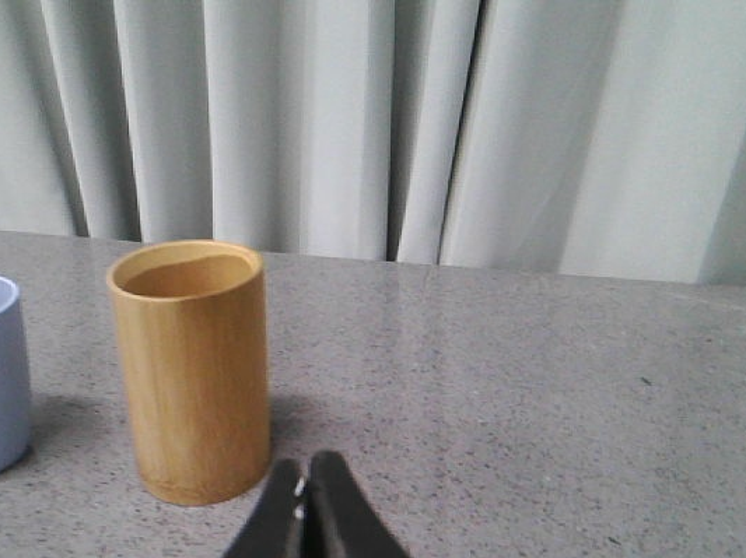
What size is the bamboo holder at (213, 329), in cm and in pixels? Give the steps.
Physical span ≈ 14.5 cm
Edge pixels: (180, 242), (221, 499)
Apparent span = √((221 − 180)² + (499 − 242)²) = 260 px
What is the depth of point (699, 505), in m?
0.38
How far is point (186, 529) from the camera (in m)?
0.37
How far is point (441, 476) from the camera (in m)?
0.40
